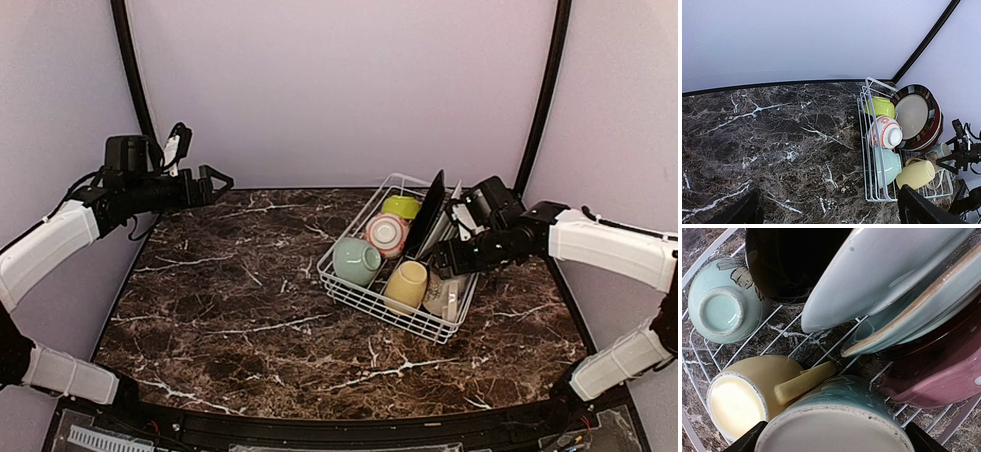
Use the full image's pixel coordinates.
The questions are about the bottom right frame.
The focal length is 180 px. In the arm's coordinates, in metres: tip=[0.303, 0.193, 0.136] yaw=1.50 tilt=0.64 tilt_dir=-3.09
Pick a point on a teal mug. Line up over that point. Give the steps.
Teal mug: pixel (841, 426)
Going straight down, the gripper lands at: (836, 434)
Offset right in the image ≈ 0.005 m
Offset up in the image ≈ 0.014 m
Image right, in the arm's axes = (cos(yaw), sin(yaw)) = (cos(1.50), sin(1.50)) = (0.071, 0.997)
Image up, in the arm's axes = (-sin(yaw), cos(yaw)) = (-0.997, 0.071)
Move = offset right × image right + offset up × image up = 0.005 × (0.071, 0.997) + 0.014 × (-0.997, 0.071) = (-0.014, 0.006) m
New position = tip + move = (0.303, 0.193) + (-0.014, 0.006) = (0.289, 0.199) m
Distance to move = √((-0.014)² + 0.006²) = 0.015 m
Already lined up (within 0.02 m)? 0.015 < 0.02, so yes
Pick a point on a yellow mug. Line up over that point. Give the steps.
Yellow mug: pixel (744, 396)
Going straight down, the gripper lands at: (836, 434)
Offset right in the image ≈ -0.064 m
Offset up in the image ≈ 0.020 m
Image right, in the arm's axes = (cos(yaw), sin(yaw)) = (cos(1.50), sin(1.50)) = (0.071, 0.997)
Image up, in the arm's axes = (-sin(yaw), cos(yaw)) = (-0.997, 0.071)
Move = offset right × image right + offset up × image up = -0.064 × (0.071, 0.997) + 0.020 × (-0.997, 0.071) = (-0.024, -0.062) m
New position = tip + move = (0.303, 0.193) + (-0.024, -0.062) = (0.279, 0.131) m
Distance to move = √((-0.024)² + (-0.062)²) = 0.066 m
Already lined up (within 0.02 m)? 0.066 ≥ 0.02, so no
